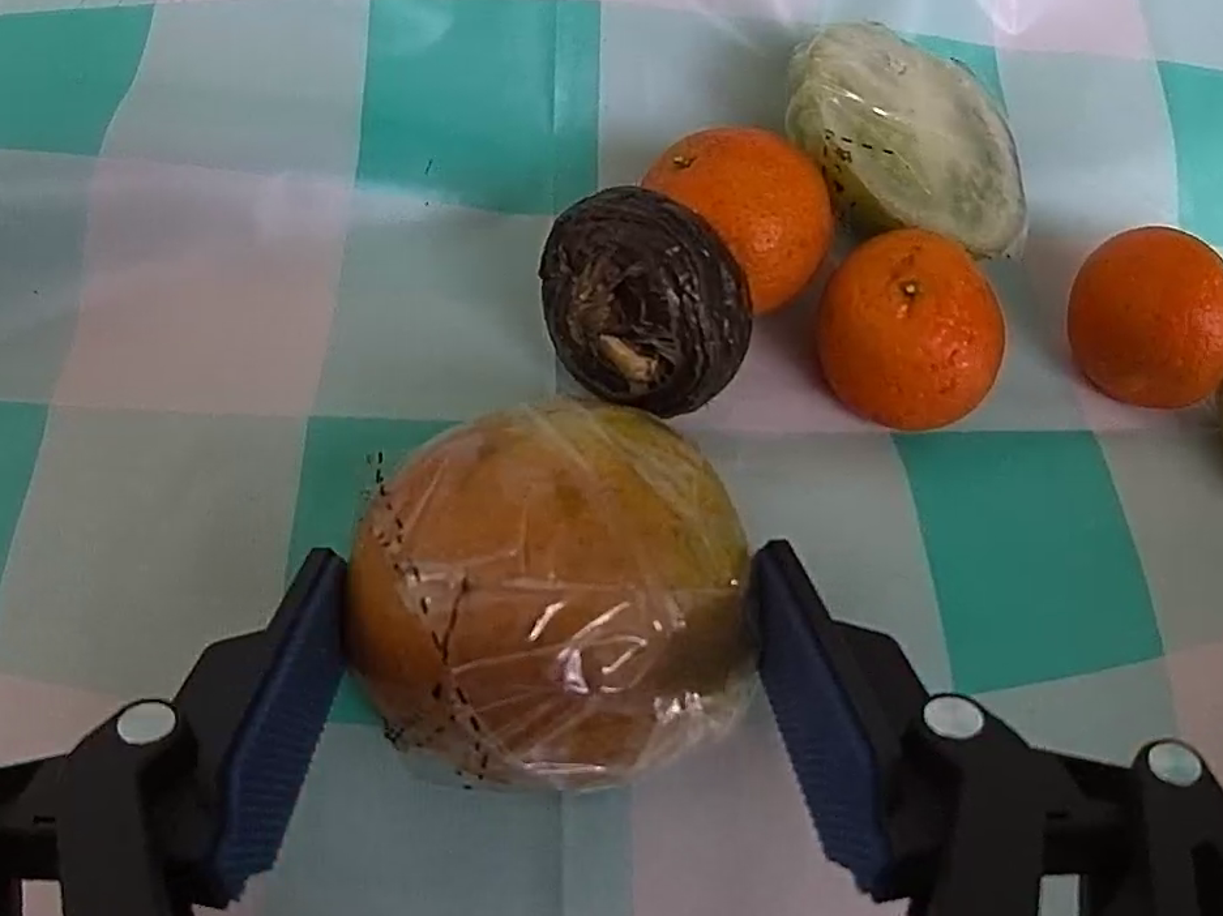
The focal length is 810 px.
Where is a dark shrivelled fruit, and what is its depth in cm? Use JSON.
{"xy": [644, 319], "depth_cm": 13.0}
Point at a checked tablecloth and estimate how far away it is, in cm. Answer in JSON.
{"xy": [165, 31], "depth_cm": 17.3}
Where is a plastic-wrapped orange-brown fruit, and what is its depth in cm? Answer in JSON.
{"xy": [543, 593], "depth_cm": 9.8}
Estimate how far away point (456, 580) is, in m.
0.101
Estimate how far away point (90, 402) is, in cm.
14.5
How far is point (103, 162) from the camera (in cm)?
15.0
